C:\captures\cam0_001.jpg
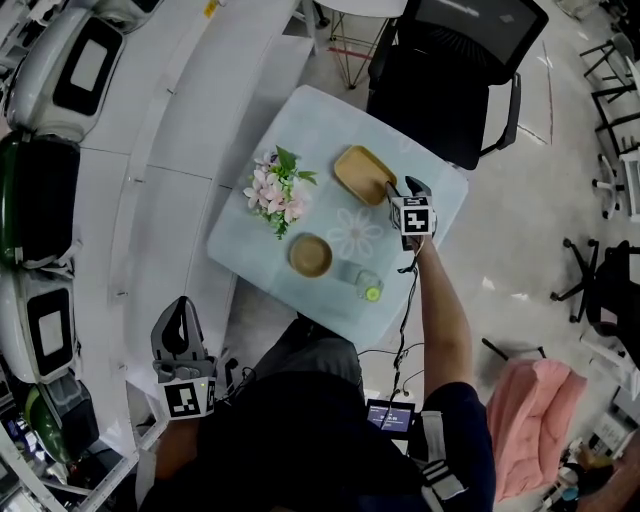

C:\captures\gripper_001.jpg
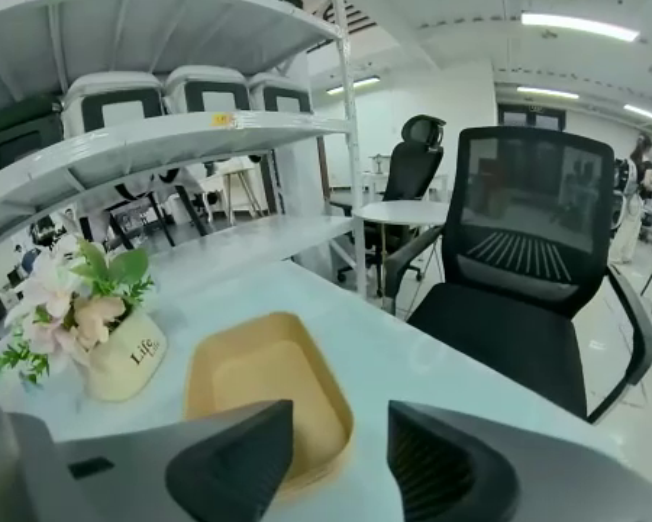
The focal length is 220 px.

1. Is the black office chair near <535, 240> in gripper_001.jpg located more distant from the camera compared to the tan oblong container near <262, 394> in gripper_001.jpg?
yes
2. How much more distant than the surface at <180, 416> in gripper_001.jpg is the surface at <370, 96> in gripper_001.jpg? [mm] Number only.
3900
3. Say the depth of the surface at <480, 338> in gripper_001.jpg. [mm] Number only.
438
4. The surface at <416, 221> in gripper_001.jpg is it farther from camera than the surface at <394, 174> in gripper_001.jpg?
no
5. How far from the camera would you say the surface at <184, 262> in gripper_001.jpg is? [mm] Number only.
717
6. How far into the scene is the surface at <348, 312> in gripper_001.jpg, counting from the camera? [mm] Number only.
291
